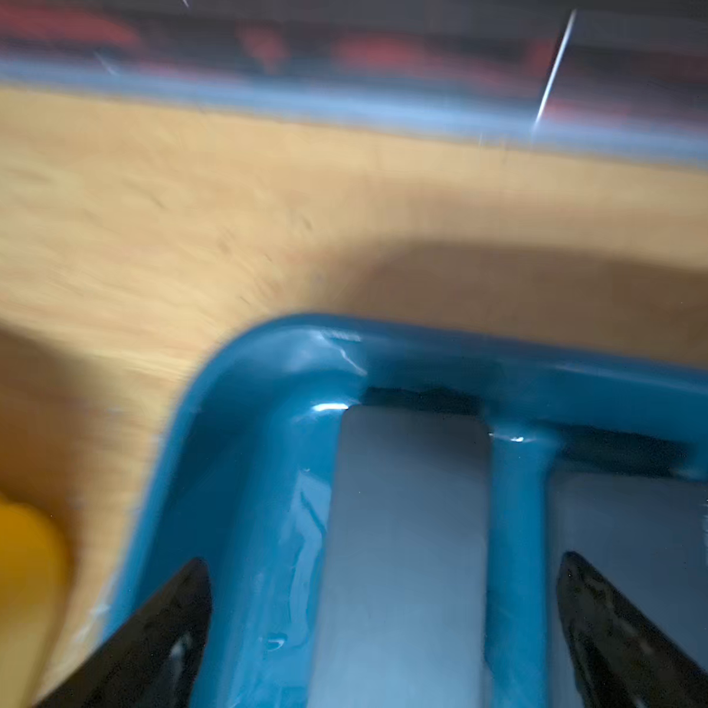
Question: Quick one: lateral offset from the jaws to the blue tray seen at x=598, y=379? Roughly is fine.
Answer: Right by 3 in

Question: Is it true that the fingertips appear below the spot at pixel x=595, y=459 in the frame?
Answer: Yes

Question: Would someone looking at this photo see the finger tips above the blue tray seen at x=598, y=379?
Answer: No

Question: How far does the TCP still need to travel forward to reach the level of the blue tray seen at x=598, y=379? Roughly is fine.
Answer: 2 in

